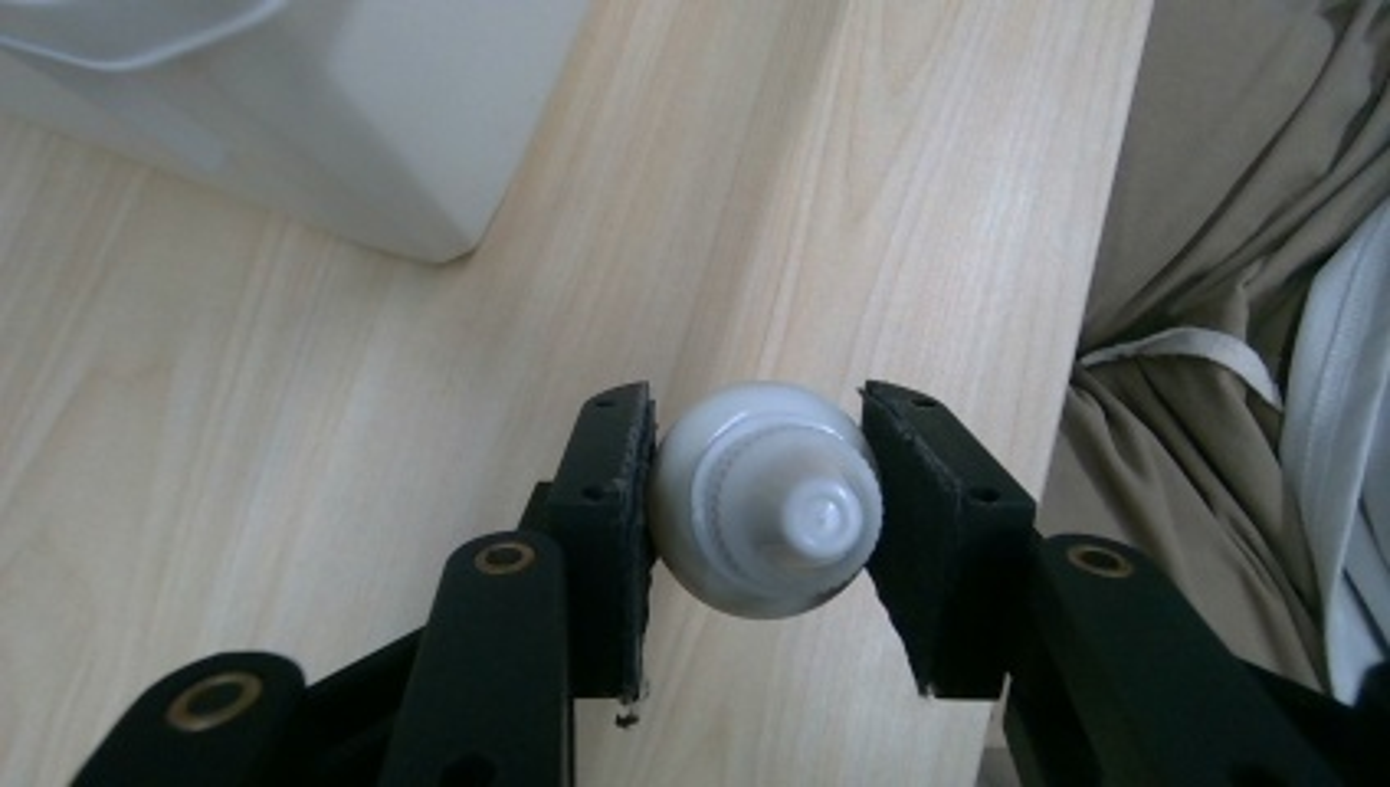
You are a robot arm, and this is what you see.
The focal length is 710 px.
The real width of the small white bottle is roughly 1.1 inches.
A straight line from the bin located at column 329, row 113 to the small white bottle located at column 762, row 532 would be 3.7 inches long.
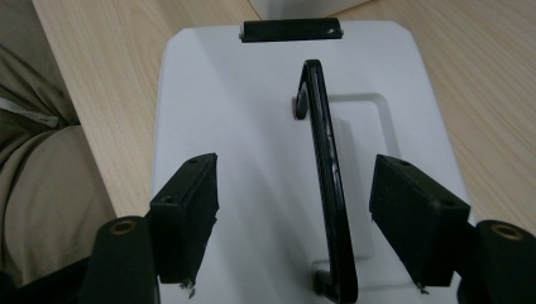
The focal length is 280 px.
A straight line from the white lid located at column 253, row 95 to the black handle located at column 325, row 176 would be 3.2 inches long.
